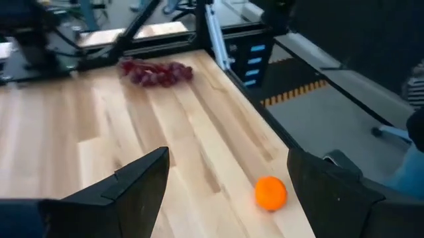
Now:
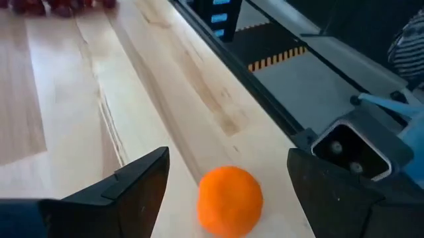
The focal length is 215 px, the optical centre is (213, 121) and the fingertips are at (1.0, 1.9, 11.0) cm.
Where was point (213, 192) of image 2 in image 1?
[263, 189]
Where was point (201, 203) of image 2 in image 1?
[256, 195]
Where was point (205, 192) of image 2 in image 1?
[257, 190]
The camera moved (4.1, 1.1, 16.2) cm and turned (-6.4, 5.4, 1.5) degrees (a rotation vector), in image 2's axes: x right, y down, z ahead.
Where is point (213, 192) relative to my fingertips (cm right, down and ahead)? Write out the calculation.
Match in image 1: (263, 189)
Lens distortion: small
Corrected for the turn = (263, 189) rotated by (6.4, -5.4, -1.5) degrees = (242, 161)
Shift in y = 161 - 192 = -31 px
Pixels from centre = 161 - 121 = 40 px
Depth = (focal length * move down - pixels from centre * move ahead) / shift = (215 * 1.1 - 40 * 16.2) / (-31) = (236.5 - 648) / (-31) = -411.5 / (-31) = 13.3 cm
Right of the camera = (x - centre x) * depth / focal length = (213 - 213) * 13.3 / 215 = 0.0 cm
Down from the camera = (y - centre y) * depth / focal length = (192 - 121) * 13.3 / 215 = 4.4 cm
From the fingertips = (right, down, depth) - fingertips = (0.0, 4.4, 13.3) - (1.0, 1.9, 11.0) = (-1.0, 2.5, 2.3) cm
Would the fingertips close on that exact spot? no
